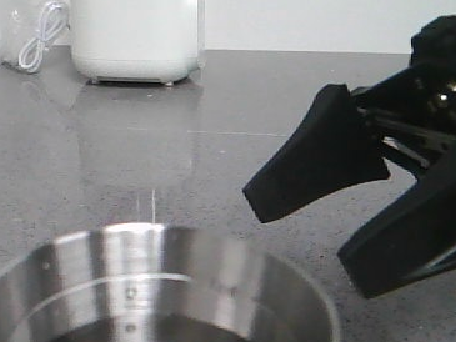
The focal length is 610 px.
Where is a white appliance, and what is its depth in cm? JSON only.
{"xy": [138, 15], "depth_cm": 90.6}
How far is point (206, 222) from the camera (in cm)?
51.8
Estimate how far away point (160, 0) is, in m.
0.899
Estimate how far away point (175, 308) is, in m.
0.119
